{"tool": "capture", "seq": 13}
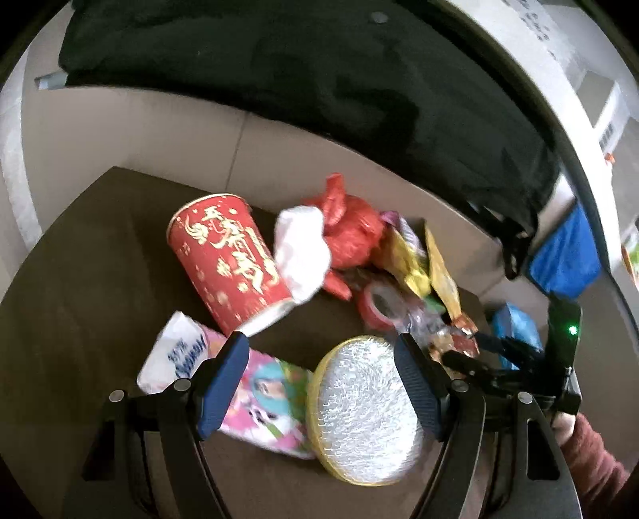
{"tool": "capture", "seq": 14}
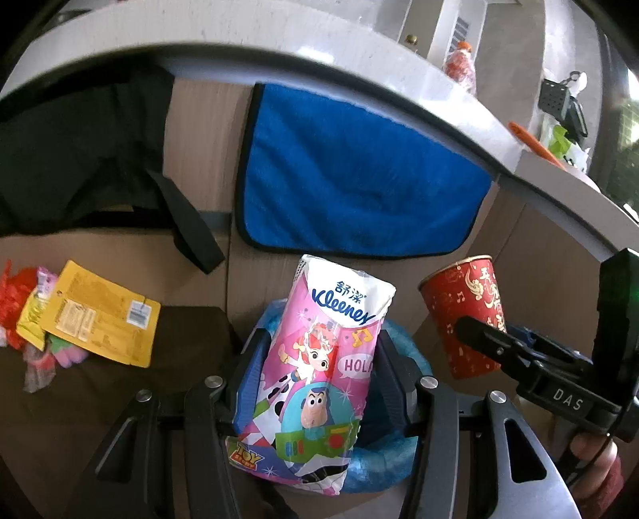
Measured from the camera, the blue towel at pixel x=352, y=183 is 24cm away.
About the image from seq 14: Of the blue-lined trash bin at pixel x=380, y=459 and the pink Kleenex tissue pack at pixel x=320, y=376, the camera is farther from the blue-lined trash bin.
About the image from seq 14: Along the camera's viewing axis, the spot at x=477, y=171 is 29cm out.
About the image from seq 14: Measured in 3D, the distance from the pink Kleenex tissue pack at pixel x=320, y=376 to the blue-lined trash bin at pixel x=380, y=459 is 16cm.
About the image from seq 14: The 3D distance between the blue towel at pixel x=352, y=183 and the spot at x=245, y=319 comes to 22cm.
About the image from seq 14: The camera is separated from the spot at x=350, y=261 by 32cm.
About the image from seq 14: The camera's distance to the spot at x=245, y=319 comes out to 32cm.
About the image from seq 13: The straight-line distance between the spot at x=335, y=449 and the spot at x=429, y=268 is 19cm.
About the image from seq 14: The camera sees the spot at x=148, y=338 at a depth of 22cm.
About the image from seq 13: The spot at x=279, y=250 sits 17cm from the camera.
